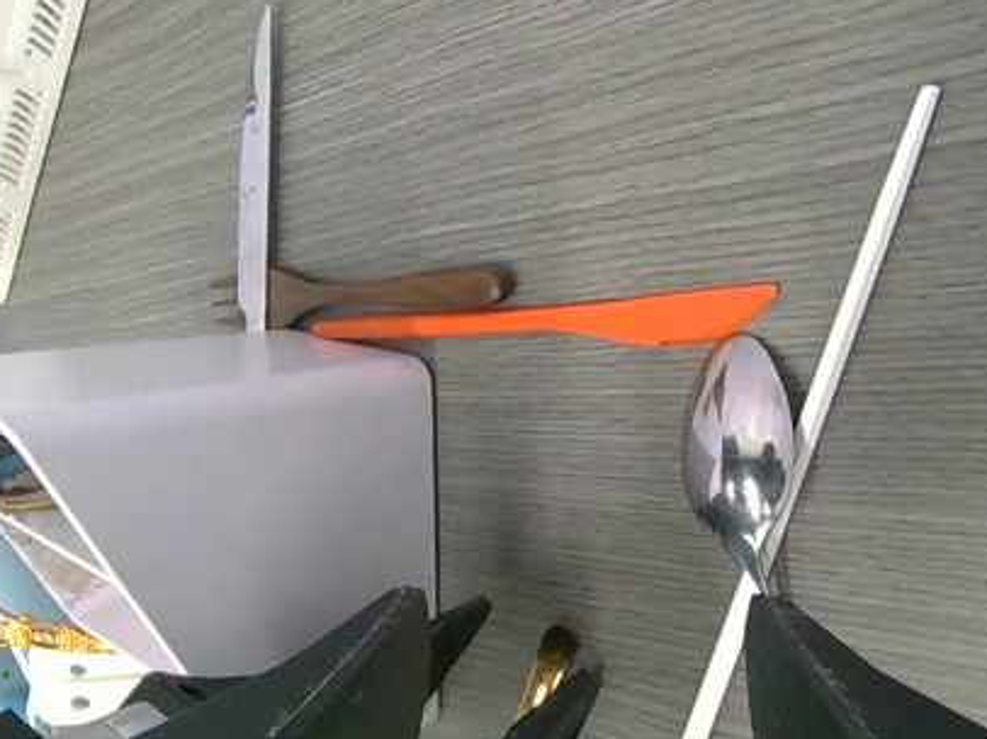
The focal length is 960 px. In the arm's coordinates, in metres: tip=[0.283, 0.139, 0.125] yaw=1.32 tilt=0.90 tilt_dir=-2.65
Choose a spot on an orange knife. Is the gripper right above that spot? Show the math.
Orange knife: pixel (679, 317)
Going straight down, the gripper lands at: (879, 481)
Offset right in the image ≈ -0.058 m
Offset up in the image ≈ 0.036 m
Image right, in the arm's axes = (cos(yaw), sin(yaw)) = (cos(1.32), sin(1.32)) = (0.248, 0.969)
Image up, in the arm's axes = (-sin(yaw), cos(yaw)) = (-0.969, 0.248)
Move = offset right · image right + offset up · image up = -0.058 · (0.248, 0.969) + 0.036 · (-0.969, 0.248) = (-0.049, -0.047) m
New position = tip + move = (0.283, 0.139) + (-0.049, -0.047) = (0.234, 0.092) m
Length of the move = √((-0.049)² + (-0.047)²) = 0.068 m
Lined up (within 0.02 m)? 0.068 ≥ 0.02, so no
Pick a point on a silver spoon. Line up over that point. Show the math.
Silver spoon: pixel (737, 431)
Going straight down, the gripper lands at: (879, 481)
Offset right in the image ≈ -0.035 m
Offset up in the image ≈ 0.009 m
Image right, in the arm's axes = (cos(yaw), sin(yaw)) = (cos(1.32), sin(1.32)) = (0.248, 0.969)
Image up, in the arm's axes = (-sin(yaw), cos(yaw)) = (-0.969, 0.248)
Move = offset right · image right + offset up · image up = -0.035 · (0.248, 0.969) + 0.009 · (-0.969, 0.248) = (-0.017, -0.032) m
New position = tip + move = (0.283, 0.139) + (-0.017, -0.032) = (0.266, 0.107) m
Length of the move = √((-0.017)² + (-0.032)²) = 0.036 m
Lined up already (within 0.02 m)? 0.036 ≥ 0.02, so no
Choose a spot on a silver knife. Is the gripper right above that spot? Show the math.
Silver knife: pixel (258, 103)
Going straight down, the gripper lands at: (879, 481)
Offset right in the image ≈ -0.240 m
Offset up in the image ≈ 0.104 m
Image right, in the arm's axes = (cos(yaw), sin(yaw)) = (cos(1.32), sin(1.32)) = (0.248, 0.969)
Image up, in the arm's axes = (-sin(yaw), cos(yaw)) = (-0.969, 0.248)
Move = offset right · image right + offset up · image up = -0.240 · (0.248, 0.969) + 0.104 · (-0.969, 0.248) = (-0.160, -0.207) m
New position = tip + move = (0.283, 0.139) + (-0.160, -0.207) = (0.123, -0.068) m
Length of the move = √((-0.160)² + (-0.207)²) = 0.262 m
Lined up (within 0.02 m)? 0.262 ≥ 0.02, so no
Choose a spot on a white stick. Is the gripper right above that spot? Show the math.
White stick: pixel (890, 202)
Going straight down, the gripper lands at: (879, 481)
Offset right in the image ≈ -0.001 m
Offset up in the image ≈ 0.065 m
Image right, in the arm's axes = (cos(yaw), sin(yaw)) = (cos(1.32), sin(1.32)) = (0.248, 0.969)
Image up, in the arm's axes = (-sin(yaw), cos(yaw)) = (-0.969, 0.248)
Move = offset right · image right + offset up · image up = -0.001 · (0.248, 0.969) + 0.065 · (-0.969, 0.248) = (-0.063, 0.015) m
New position = tip + move = (0.283, 0.139) + (-0.063, 0.015) = (0.220, 0.154) m
Length of the move = √((-0.063)² + 0.015²) = 0.065 m
Lined up (within 0.02 m)? 0.065 ≥ 0.02, so no
